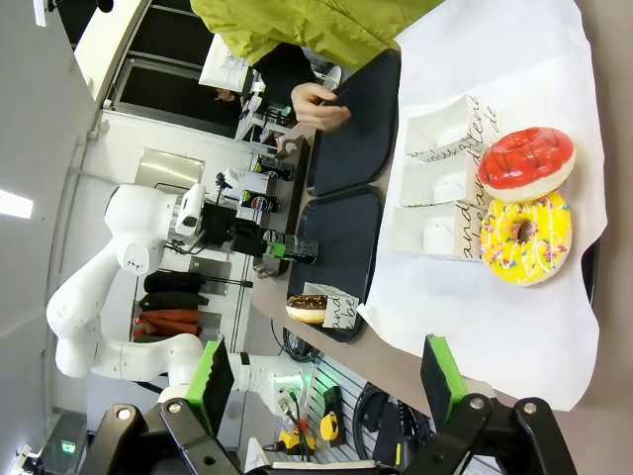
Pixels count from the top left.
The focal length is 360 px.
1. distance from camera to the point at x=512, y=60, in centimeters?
Roughly 30.9 cm from the viewpoint.
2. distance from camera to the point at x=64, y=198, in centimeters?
Roughly 317.2 cm from the viewpoint.
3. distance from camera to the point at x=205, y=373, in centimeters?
Roughly 11.7 cm from the viewpoint.
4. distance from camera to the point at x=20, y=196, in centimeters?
Roughly 213.6 cm from the viewpoint.
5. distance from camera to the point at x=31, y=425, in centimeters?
Roughly 259.9 cm from the viewpoint.
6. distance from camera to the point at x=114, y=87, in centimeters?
Roughly 349.4 cm from the viewpoint.
